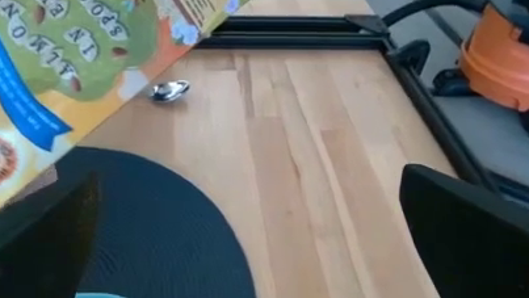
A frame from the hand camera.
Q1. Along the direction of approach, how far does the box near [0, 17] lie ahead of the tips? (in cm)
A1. 21.1 centimeters

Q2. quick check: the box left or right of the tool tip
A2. left

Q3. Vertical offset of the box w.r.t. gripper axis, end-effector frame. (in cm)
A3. up 1.6 centimeters

